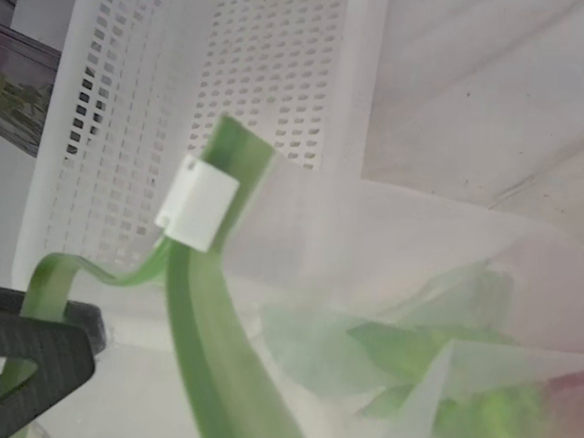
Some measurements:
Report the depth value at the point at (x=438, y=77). 17 in.
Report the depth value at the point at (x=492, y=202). 15 in.
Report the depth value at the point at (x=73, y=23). 20 in.
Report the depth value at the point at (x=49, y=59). 23 in.
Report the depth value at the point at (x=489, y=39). 16 in.
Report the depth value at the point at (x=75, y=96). 19 in.
